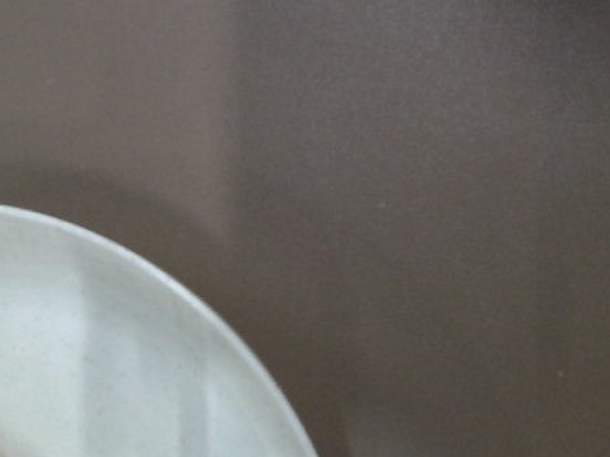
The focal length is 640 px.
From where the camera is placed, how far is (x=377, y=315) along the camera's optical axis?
0.165 meters

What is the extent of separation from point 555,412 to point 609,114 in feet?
0.246

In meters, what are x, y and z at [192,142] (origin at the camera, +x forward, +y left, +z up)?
(0.173, 0.031, 0.023)

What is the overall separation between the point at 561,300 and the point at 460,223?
0.102 feet

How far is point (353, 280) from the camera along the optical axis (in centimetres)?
16.6

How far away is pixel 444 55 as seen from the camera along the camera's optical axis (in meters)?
0.162

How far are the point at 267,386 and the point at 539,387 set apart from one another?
68 millimetres

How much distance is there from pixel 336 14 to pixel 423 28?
0.075 ft

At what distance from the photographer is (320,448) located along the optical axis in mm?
168

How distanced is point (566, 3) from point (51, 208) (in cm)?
14.7

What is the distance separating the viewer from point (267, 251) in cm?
17.0

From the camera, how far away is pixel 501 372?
0.527 ft

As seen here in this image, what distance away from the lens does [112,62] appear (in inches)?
6.93

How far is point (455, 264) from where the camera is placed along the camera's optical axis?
6.38 inches

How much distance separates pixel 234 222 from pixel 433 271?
5.4cm

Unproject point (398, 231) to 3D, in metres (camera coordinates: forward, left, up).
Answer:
(0.164, -0.024, -0.001)

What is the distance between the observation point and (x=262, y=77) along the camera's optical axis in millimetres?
169

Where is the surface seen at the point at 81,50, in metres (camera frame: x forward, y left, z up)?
(0.177, 0.062, 0.050)
